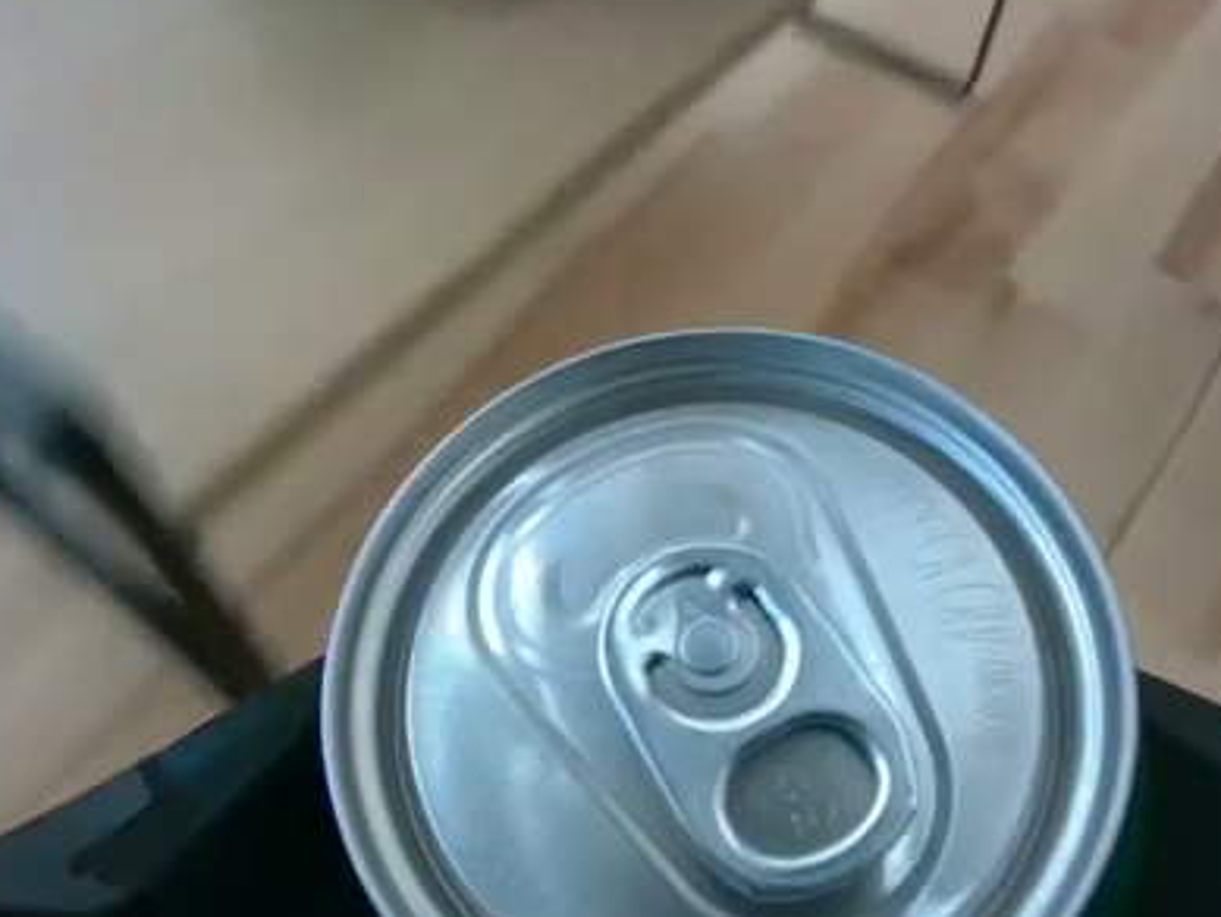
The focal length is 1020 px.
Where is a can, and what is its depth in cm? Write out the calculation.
Location: (729, 689)
Endpoints: (324, 690), (1134, 698)
Apparent span = sqrt((1134 - 324)**2 + (698 - 690)**2) = 810 px
Actual span ~ 6.1 cm
Depth = focal length * actual span / apparent span = 1020 * 6.1 / 810 = 7.7 cm
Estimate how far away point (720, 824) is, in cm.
7.1
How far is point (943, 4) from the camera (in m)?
0.501
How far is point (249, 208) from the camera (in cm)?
21.6
